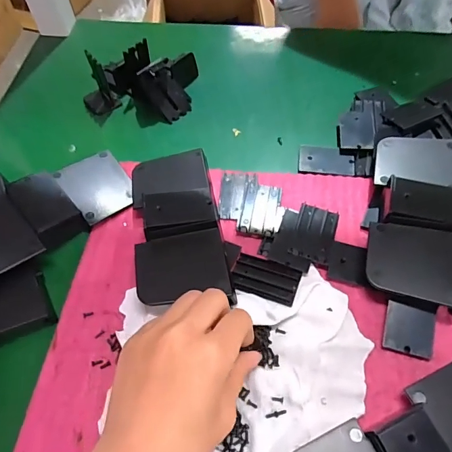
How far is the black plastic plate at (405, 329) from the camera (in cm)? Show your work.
Edges: (415, 305), (408, 355)
Real size: about 3.9 cm
Apparent size = sqrt((415 - 408)^2 + (355 - 305)^2) = 50 px
Focal length: about 400 px
Distance = focal length * real size / apparent size = 400 * 3.9 / 50 = 31.2 cm
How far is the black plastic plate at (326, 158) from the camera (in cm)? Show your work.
Edges: (298, 158), (355, 163)
Real size: about 5.8 cm
Apparent size = sqrt((355 - 298)^2 + (163 - 158)^2) = 57 px
Distance = focal length * real size / apparent size = 400 * 5.8 / 57 = 40.7 cm
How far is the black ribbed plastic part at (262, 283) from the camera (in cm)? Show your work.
Edges: (232, 268), (297, 290)
Real size: about 5.6 cm
Apparent size = sqrt((297 - 232)^2 + (290 - 268)^2) = 69 px
Distance = focal length * real size / apparent size = 400 * 5.6 / 69 = 32.5 cm
